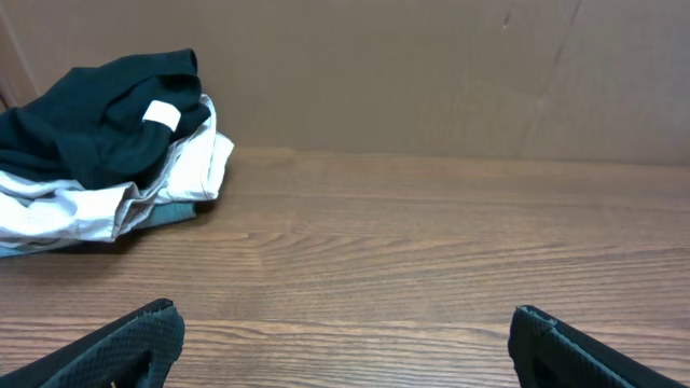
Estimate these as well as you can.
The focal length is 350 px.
Is the black garment at pixel (78, 136) within a radius of 20 cm around the gripper fingertips? (yes/no)
no
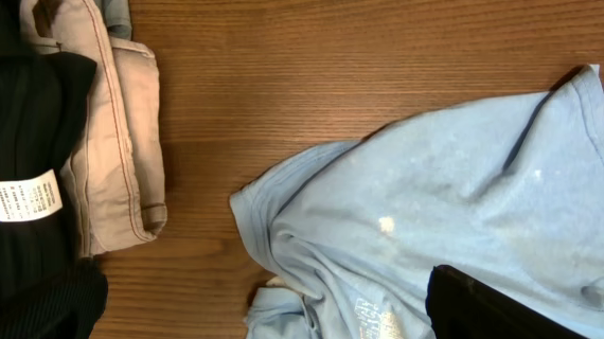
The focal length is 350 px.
Is the white label at pixel (25, 200) within a radius of 25 cm around the gripper fingertips? (yes/no)
yes
